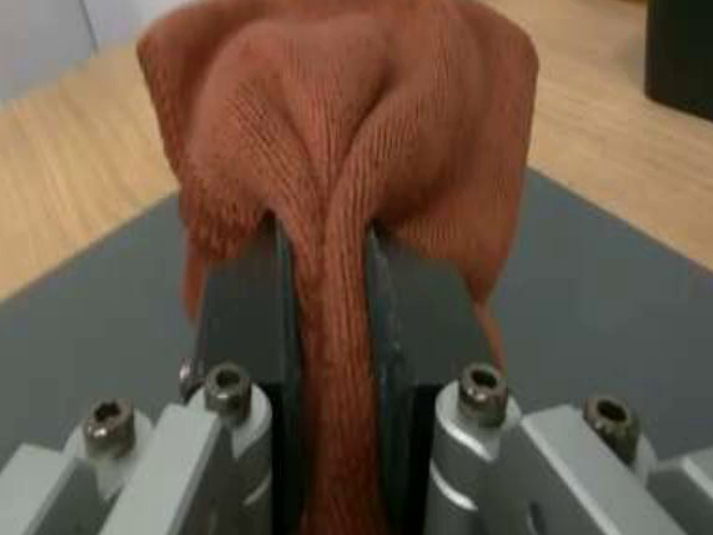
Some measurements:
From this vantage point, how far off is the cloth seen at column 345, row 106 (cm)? 13.3
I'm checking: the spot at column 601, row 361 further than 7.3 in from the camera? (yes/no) Yes.
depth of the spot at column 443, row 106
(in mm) 149
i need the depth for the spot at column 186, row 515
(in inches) 2.6
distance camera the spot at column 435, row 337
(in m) 0.101
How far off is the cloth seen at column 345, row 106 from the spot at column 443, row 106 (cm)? 2.8
